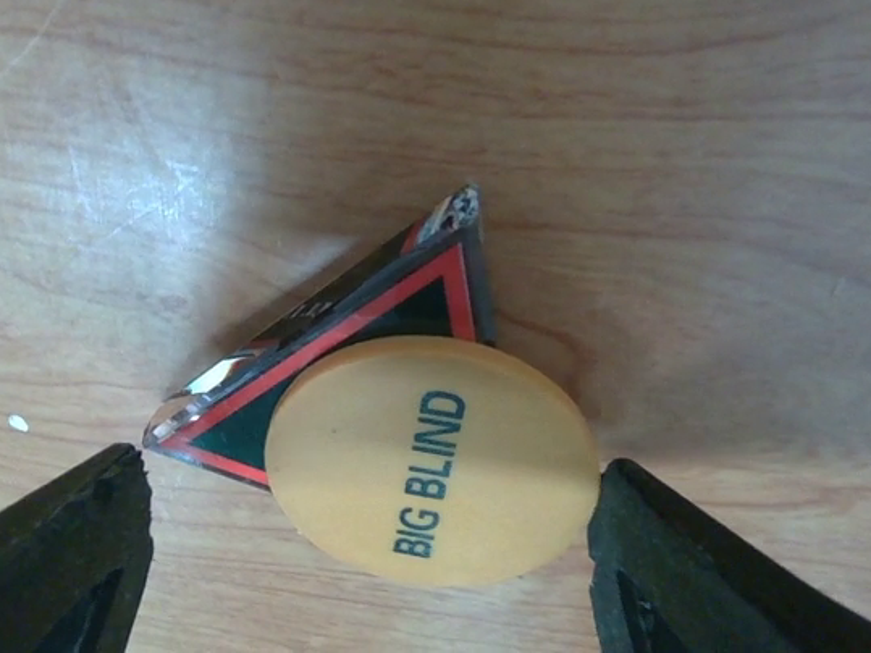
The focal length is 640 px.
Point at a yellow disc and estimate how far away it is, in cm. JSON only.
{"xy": [427, 459], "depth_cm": 8.8}
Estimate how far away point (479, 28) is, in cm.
7.3
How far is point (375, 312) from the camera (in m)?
0.082
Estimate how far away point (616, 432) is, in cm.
9.9
